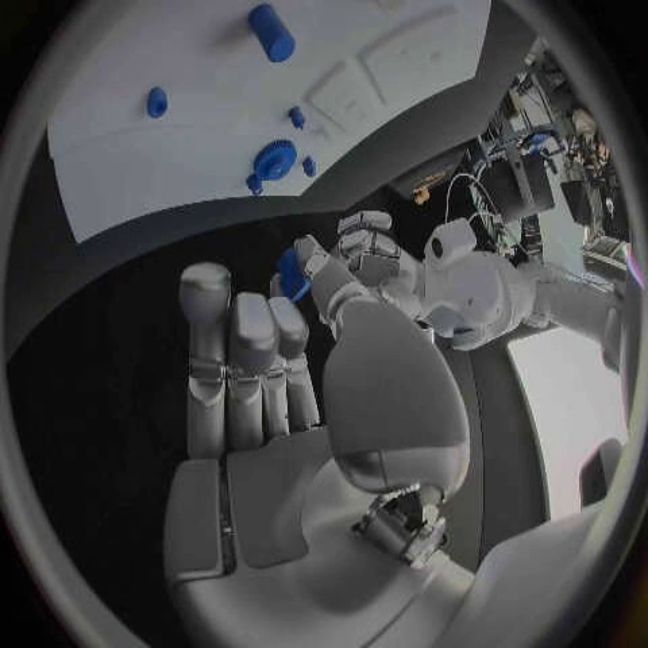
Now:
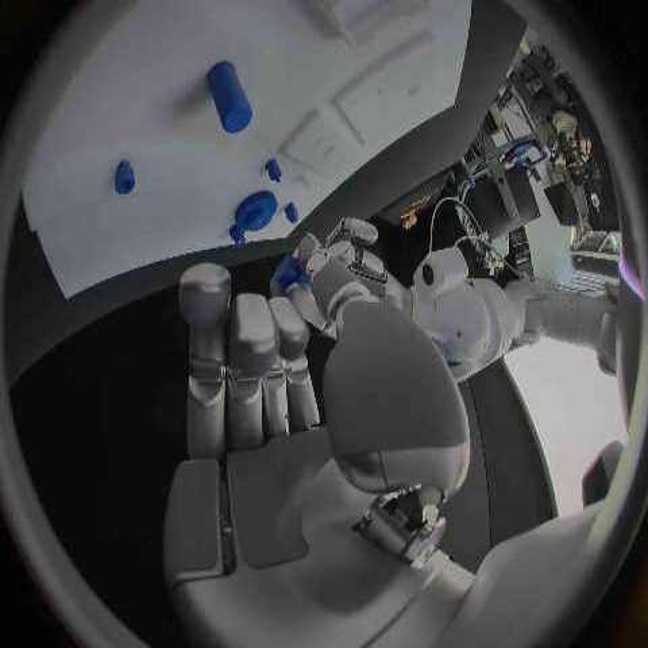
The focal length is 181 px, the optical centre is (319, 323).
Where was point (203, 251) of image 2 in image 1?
[217, 201]
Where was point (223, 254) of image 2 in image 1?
[238, 207]
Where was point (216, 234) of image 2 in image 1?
[233, 182]
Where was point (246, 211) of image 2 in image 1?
[266, 159]
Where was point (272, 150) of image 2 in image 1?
[297, 97]
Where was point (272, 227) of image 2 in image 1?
[289, 179]
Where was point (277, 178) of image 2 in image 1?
[300, 127]
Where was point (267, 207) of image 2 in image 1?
[287, 156]
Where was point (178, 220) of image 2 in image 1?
[198, 162]
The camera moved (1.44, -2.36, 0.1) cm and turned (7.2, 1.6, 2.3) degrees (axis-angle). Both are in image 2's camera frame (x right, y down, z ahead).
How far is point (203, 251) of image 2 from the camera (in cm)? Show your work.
In image 1: (217, 201)
Lens distortion: too large to triangulate
Depth ≈ 23.3 cm
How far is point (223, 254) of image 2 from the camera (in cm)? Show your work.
In image 1: (238, 207)
Lens distortion: too large to triangulate
Depth ≈ 28.6 cm
